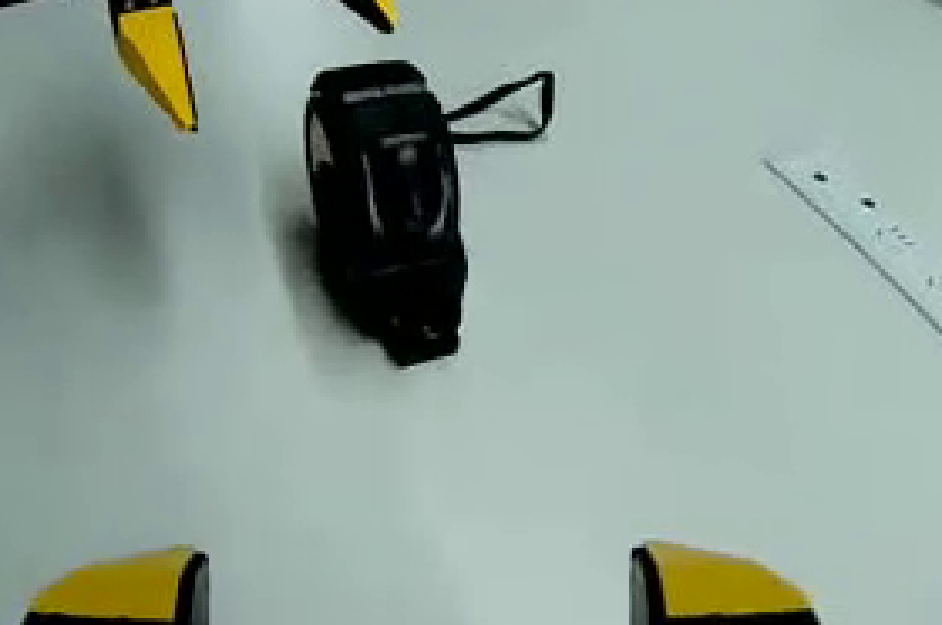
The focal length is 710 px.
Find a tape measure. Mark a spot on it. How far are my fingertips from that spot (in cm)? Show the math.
Where the fingertips would meet: at (449, 542), depth: about 12.5 cm
Tape measure: at (388, 196), depth: about 24.0 cm
Ahead = object depth - fingertip depth = 24.0 - 12.5 = 11.5 cm
Right of the fingertips: about -1.7 cm
Down from the fingertips: about -6.9 cm
Distance = sqrt(ahead^2 + right^2 + down^2) = sqrt(11.5^2 + (-1.7)^2 + (-6.9)^2) = 13.5 cm
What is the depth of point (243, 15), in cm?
54.0
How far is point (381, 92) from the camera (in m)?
0.254
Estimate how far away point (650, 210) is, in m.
0.341
